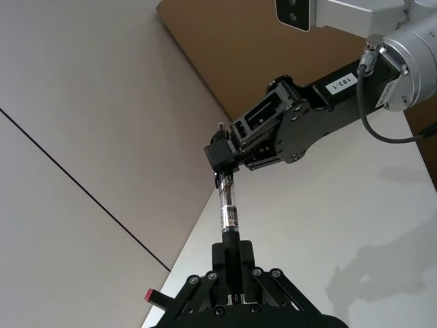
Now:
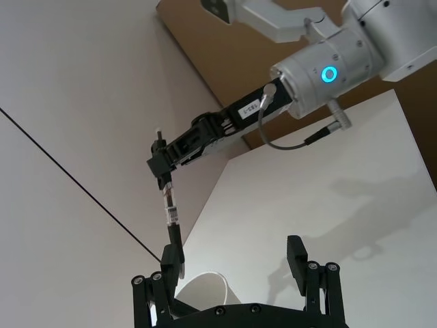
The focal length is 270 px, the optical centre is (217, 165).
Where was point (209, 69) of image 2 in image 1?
[210, 70]
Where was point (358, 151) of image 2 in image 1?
[359, 152]
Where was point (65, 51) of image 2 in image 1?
[65, 52]
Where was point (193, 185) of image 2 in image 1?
[193, 186]
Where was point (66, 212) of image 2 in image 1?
[65, 213]
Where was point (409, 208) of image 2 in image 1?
[411, 210]
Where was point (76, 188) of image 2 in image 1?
[76, 189]
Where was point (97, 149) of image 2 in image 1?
[97, 150]
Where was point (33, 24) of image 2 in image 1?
[33, 25]
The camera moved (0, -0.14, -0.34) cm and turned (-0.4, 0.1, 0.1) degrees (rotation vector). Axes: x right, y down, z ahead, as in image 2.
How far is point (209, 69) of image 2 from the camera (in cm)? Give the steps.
Match in image 1: (210, 70)
Lens distortion: small
With the camera's turn undone = (210, 70) rotated by (0.4, -0.1, -0.1) degrees = (209, 68)
Parallax in y = 68 - 69 = -1 px, too small to triangulate
Estimated depth ≈ 84.3 cm
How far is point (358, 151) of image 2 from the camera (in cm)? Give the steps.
Match in image 1: (359, 152)
Lens distortion: small
With the camera's turn undone = (359, 152) rotated by (0.4, -0.1, -0.1) degrees = (358, 150)
Parallax in y = 150 - 151 = -1 px, too small to triangulate
Estimated depth ≈ 51.4 cm
